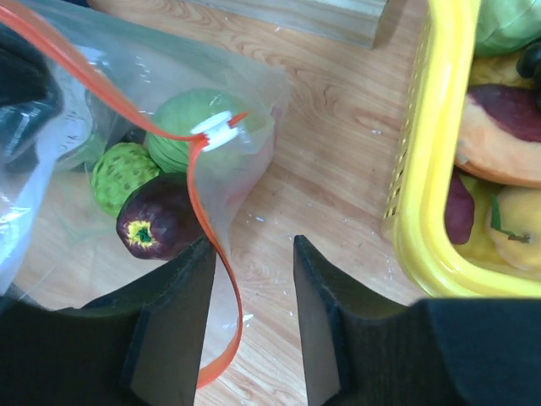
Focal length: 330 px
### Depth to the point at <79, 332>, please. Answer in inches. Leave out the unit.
1.8

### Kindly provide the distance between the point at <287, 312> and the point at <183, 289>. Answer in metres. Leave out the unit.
0.260

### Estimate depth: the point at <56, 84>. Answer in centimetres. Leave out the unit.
12.8

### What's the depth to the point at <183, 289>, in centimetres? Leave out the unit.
8.9

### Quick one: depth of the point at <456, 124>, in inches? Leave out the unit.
3.8

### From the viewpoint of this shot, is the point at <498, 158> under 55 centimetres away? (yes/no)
yes

